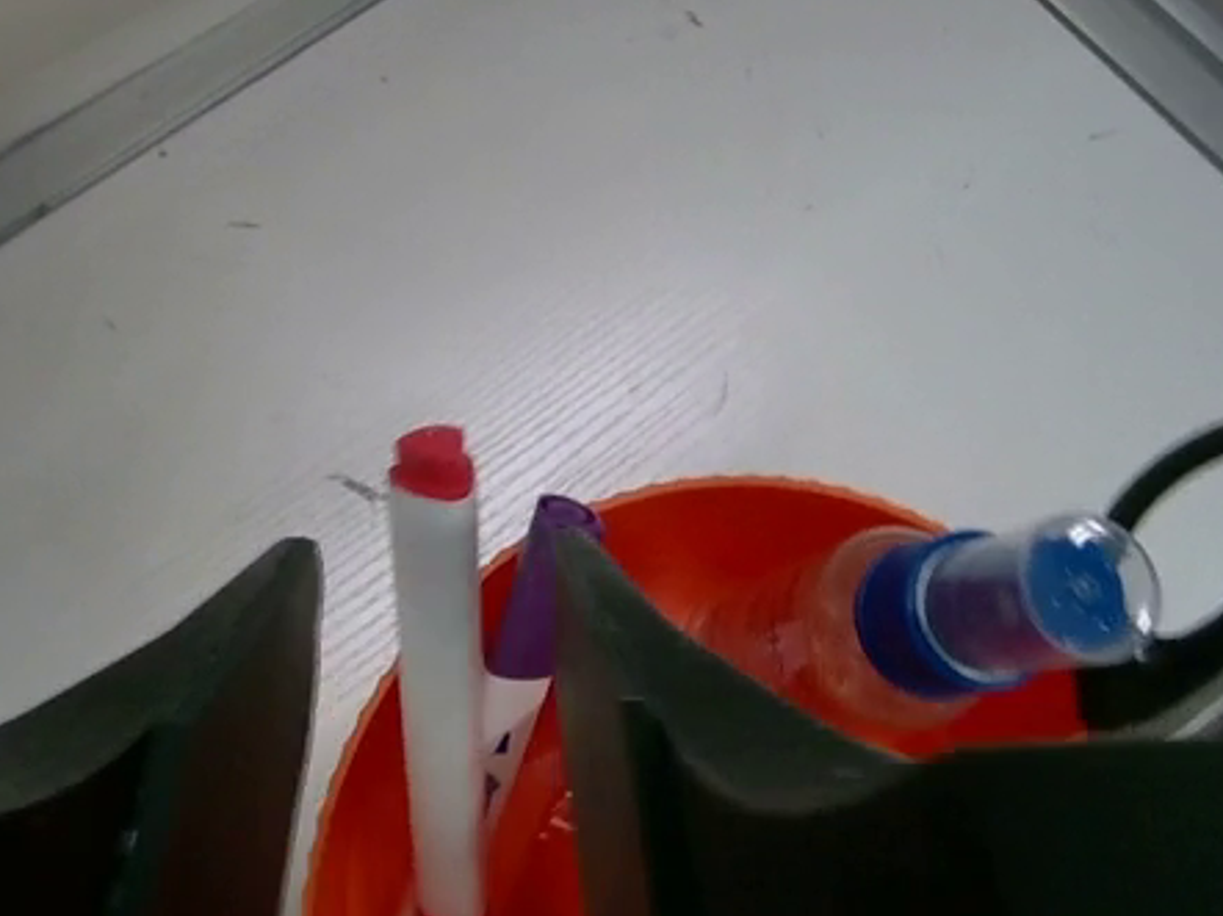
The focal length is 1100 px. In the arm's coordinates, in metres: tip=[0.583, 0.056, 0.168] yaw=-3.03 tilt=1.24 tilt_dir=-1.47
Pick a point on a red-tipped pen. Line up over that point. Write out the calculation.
Red-tipped pen: at (435, 718)
Where the gripper would land: (447, 681)
Offset right in the picture: about 0.000 m
Offset up in the picture: about -0.020 m
Picture right, in the arm's axes = (cos(yaw), sin(yaw)) = (cos(-3.03), sin(-3.03)) = (-0.994, -0.111)
Picture up, in the arm's axes = (-sin(yaw), cos(yaw)) = (0.111, -0.994)
Move = offset right * picture right + offset up * picture up = 0.000 * (-0.994, -0.111) + (-0.020) * (0.111, -0.994) = (-0.002, 0.020) m
New position = tip + move = (0.583, 0.056) + (-0.002, 0.020) = (0.581, 0.076) m
Length of the move = sqrt((-0.002)^2 + 0.020^2) = 0.02010 m
Lined up before the move (within 0.02 m)? 0.02010 >= 0.02, so no
